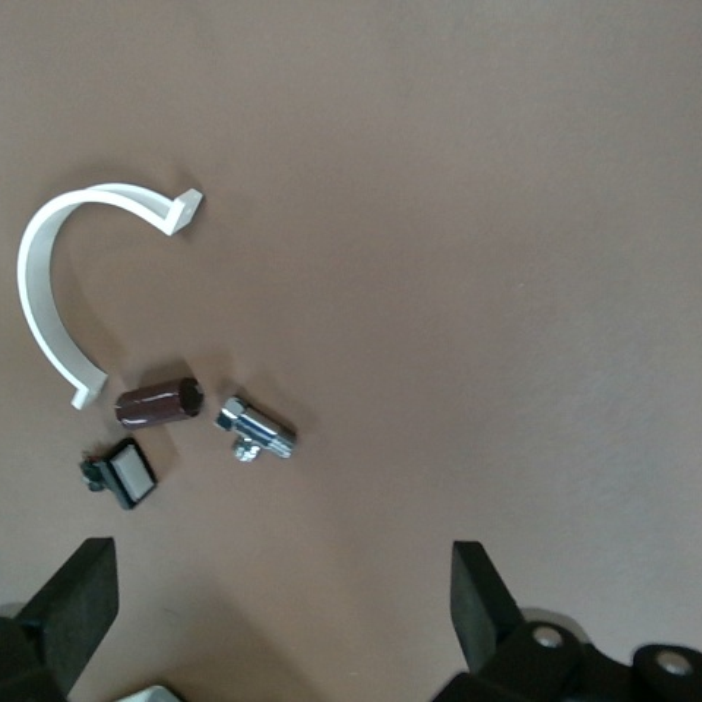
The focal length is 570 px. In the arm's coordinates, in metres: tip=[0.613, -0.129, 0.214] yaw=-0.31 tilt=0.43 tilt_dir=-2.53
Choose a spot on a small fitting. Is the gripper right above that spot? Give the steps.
Small fitting: at (258, 429)
Where the gripper would land: (395, 315)
Error right in the image ≈ -0.092 m
Error up in the image ≈ -0.089 m
Image right, in the arm's axes = (cos(yaw), sin(yaw)) = (cos(-0.31), sin(-0.31)) = (0.952, -0.305)
Image up, in the arm's axes = (-sin(yaw), cos(yaw)) = (0.305, 0.952)
Move = error right * image right + error up * image up = -0.092 * (0.952, -0.305) + (-0.089) * (0.305, 0.952) = (-0.115, -0.057) m
New position = tip + move = (0.613, -0.129) + (-0.115, -0.057) = (0.498, -0.186) m
Length of the move = sqrt((-0.115)^2 + (-0.057)^2) = 0.128 m
Lined up (within 0.02 m)? 0.128 >= 0.02, so no
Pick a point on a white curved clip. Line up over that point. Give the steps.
White curved clip: at (44, 294)
Where the gripper would land: (395, 315)
Error right in the image ≈ -0.260 m
Error up in the image ≈ -0.004 m
Image right, in the arm's axes = (cos(yaw), sin(yaw)) = (cos(-0.31), sin(-0.31)) = (0.952, -0.305)
Image up, in the arm's axes = (-sin(yaw), cos(yaw)) = (0.305, 0.952)
Move = error right * image right + error up * image up = -0.260 * (0.952, -0.305) + (-0.004) * (0.305, 0.952) = (-0.249, 0.075) m
New position = tip + move = (0.613, -0.129) + (-0.249, 0.075) = (0.364, -0.054) m
Length of the move = sqrt((-0.249)^2 + 0.075^2) = 0.260 m
Lined up before the move (within 0.02 m)? 0.260 >= 0.02, so no
